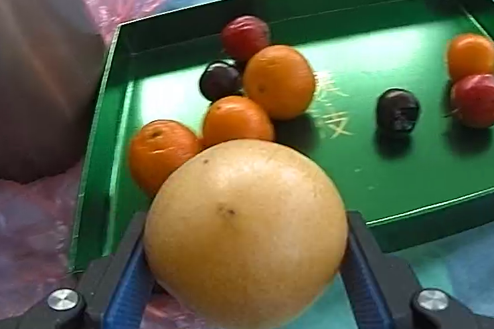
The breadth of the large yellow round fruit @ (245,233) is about 0.047 m.
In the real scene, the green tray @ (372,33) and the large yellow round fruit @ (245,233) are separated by 0.259 m, point to point.
